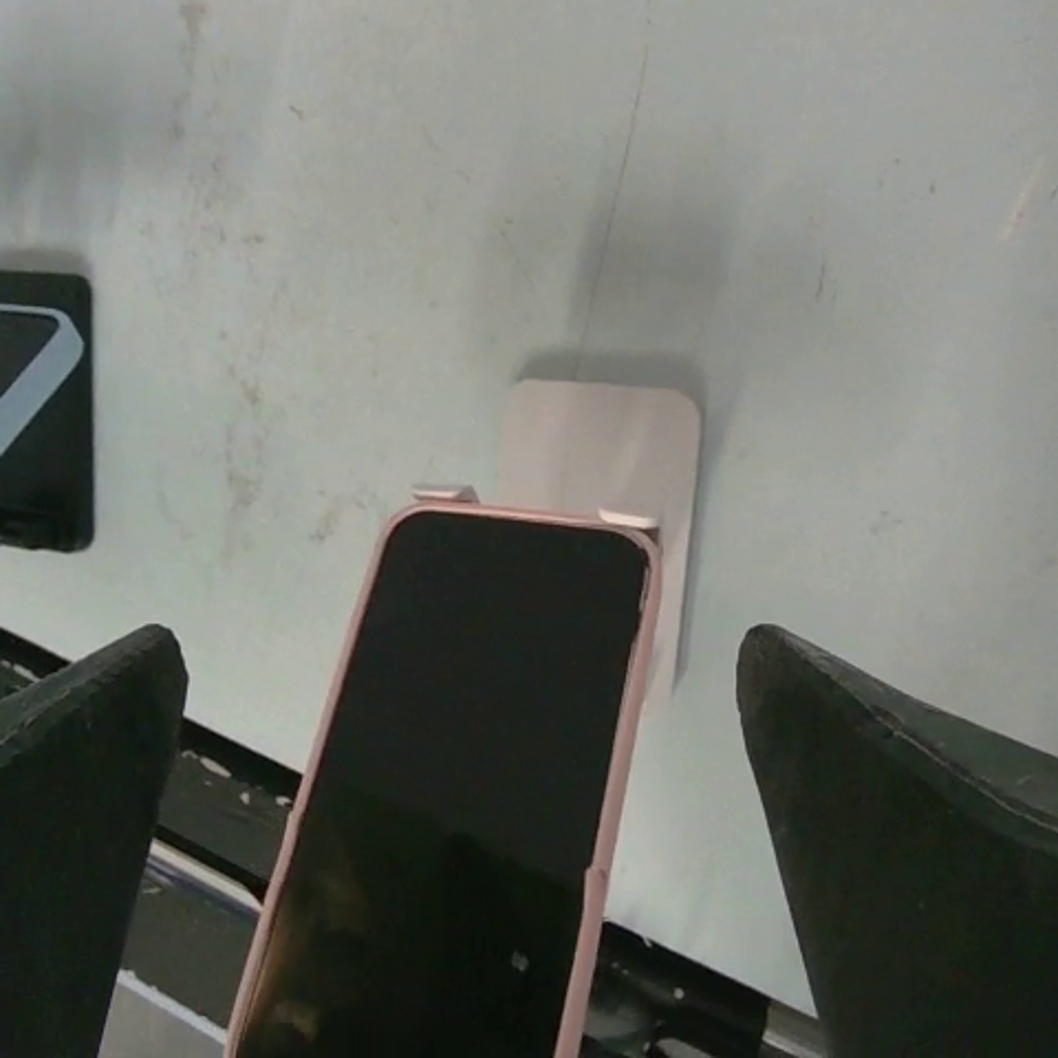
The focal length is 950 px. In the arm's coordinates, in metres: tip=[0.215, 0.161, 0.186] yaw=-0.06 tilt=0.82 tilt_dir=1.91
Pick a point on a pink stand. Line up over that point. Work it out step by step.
Pink stand: pixel (605, 452)
Spot straight below the gripper: (606, 549)
Error right in the picture ≈ -0.020 m
Error up in the picture ≈ 0.019 m
Picture right, in the arm's axes = (cos(yaw), sin(yaw)) = (cos(-0.06), sin(-0.06)) = (0.998, -0.060)
Picture up, in the arm's axes = (-sin(yaw), cos(yaw)) = (0.060, 0.998)
Move = error right × picture right + error up × picture up = -0.020 × (0.998, -0.060) + 0.019 × (0.060, 0.998) = (-0.019, 0.020) m
Target = tip + move = (0.215, 0.161) + (-0.019, 0.020) = (0.196, 0.181) m
Distance to move = √((-0.019)² + 0.020²) = 0.028 m
Already lined up (within 0.02 m)? 0.028 ≥ 0.02, so no
